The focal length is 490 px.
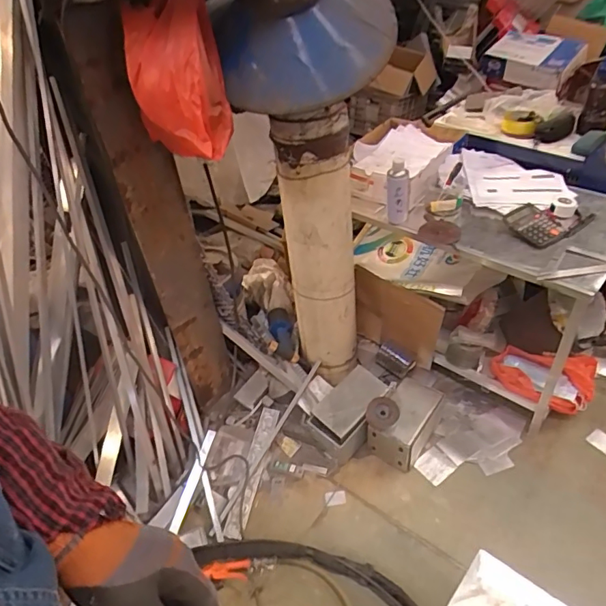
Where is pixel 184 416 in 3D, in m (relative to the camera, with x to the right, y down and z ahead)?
(-0.370, 0.355, 1.529)

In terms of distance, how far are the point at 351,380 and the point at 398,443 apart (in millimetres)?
249

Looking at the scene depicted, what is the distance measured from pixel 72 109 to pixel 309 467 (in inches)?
46.79

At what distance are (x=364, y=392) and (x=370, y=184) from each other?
644mm

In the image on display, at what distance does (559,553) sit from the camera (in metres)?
1.28

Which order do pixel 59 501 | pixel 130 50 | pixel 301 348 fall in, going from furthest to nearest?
pixel 301 348 → pixel 130 50 → pixel 59 501

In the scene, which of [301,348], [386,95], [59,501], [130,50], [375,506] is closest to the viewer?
[59,501]

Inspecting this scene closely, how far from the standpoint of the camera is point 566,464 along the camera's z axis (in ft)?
4.69

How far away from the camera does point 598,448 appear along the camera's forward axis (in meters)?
1.46

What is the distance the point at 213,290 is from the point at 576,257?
1.02 m

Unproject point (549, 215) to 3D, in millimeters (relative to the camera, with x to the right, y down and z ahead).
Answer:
(681, -240, 1349)

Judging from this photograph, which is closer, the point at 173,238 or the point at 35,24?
the point at 35,24

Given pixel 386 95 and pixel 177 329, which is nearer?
pixel 177 329

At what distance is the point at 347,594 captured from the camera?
1250 millimetres

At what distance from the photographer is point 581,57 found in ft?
6.90

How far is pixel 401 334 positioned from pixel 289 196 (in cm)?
65.9

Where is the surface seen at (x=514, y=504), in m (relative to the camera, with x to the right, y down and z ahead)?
(0.586, 0.558, 1.352)

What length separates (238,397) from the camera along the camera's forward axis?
1700mm

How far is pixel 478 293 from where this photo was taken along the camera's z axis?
1727 millimetres

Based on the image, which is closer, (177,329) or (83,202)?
(83,202)

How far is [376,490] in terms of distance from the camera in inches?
57.41

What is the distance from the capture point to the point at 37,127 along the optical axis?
3.749 ft

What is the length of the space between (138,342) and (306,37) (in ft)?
3.13
